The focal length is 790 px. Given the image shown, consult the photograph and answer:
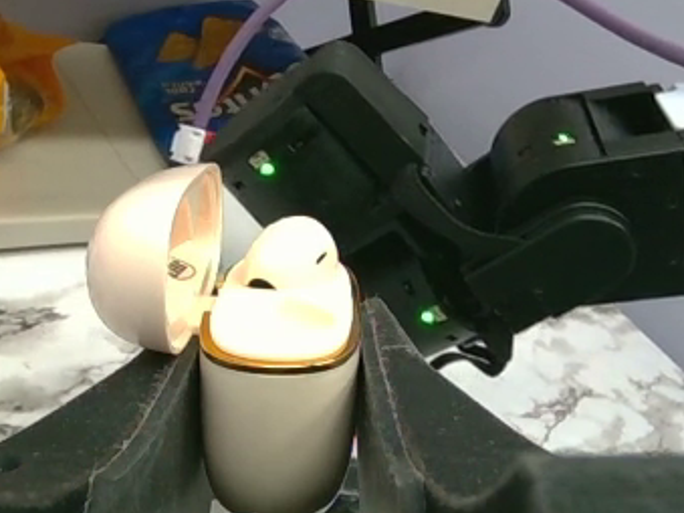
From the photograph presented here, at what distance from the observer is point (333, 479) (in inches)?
4.38

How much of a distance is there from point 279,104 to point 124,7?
1.728 ft

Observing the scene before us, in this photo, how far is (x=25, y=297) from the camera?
1.587 ft

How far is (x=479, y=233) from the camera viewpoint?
27.3 centimetres

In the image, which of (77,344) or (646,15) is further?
(646,15)

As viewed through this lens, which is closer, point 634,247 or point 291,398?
point 291,398

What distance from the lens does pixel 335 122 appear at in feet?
0.900

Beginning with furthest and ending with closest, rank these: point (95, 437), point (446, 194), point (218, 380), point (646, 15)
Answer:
point (646, 15), point (446, 194), point (218, 380), point (95, 437)

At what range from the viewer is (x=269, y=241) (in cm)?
13.0

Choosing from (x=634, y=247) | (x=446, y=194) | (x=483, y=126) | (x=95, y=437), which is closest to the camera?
(x=95, y=437)

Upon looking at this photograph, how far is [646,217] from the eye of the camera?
10.40 inches

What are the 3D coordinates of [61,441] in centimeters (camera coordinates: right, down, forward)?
(-2.9, 1.9, 8.2)

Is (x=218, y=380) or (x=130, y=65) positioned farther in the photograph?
(x=130, y=65)

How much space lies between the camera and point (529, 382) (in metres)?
0.650

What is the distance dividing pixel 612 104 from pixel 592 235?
6.4 centimetres

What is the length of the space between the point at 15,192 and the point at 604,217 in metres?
0.394

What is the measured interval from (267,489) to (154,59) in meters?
0.644

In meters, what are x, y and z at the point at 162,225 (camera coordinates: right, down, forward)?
(-0.024, -0.004, 0.107)

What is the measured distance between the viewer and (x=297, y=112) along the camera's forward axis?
0.273 m

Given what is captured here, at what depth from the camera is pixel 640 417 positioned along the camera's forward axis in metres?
0.683

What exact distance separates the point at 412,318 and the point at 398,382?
201mm

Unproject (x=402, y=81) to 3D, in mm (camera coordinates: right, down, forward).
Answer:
(82, -237, 1064)
